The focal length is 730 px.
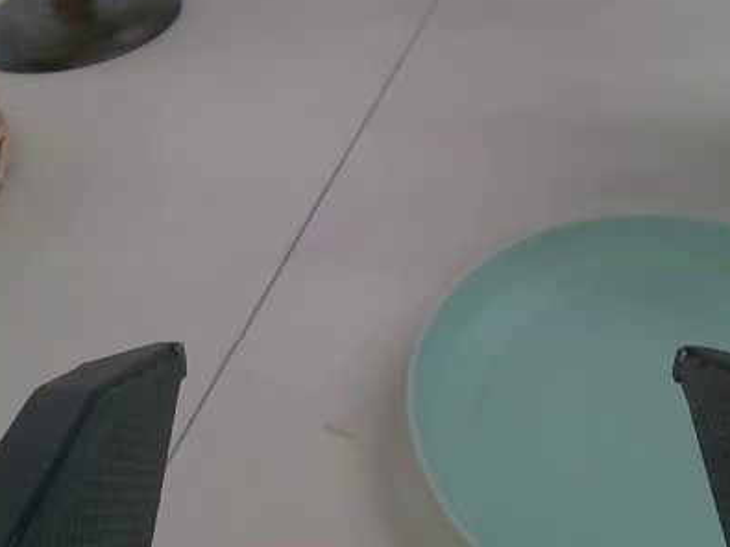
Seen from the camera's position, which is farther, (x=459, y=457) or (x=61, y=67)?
(x=61, y=67)

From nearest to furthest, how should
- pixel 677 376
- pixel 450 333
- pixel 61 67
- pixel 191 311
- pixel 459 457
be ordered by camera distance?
1. pixel 677 376
2. pixel 459 457
3. pixel 450 333
4. pixel 191 311
5. pixel 61 67

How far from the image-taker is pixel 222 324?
0.33m

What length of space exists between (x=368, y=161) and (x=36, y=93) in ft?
0.85

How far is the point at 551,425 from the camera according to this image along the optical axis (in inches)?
10.36

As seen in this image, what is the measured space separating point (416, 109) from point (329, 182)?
0.272 ft

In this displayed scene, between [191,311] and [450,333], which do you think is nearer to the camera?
[450,333]

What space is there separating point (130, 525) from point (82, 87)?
1.598 feet

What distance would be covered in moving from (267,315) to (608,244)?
0.15 meters

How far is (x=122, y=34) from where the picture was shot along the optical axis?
0.54 m

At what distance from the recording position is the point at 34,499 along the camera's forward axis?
62mm

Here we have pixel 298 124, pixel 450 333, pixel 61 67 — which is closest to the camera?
pixel 450 333

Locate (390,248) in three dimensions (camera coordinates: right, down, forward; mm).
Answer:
(12, -12, 353)

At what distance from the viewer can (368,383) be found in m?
0.29

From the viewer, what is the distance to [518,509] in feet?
0.78

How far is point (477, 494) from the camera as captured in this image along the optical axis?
0.796 feet

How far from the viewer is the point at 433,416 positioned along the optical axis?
10.40 inches

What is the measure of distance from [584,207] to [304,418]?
6.90 inches

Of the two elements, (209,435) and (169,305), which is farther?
(169,305)

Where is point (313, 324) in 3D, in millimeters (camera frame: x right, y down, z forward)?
(-23, 23, 321)

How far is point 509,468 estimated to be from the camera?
0.821ft

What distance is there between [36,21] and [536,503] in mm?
528

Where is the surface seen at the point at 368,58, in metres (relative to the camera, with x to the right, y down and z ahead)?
(0.002, -0.144, 0.497)
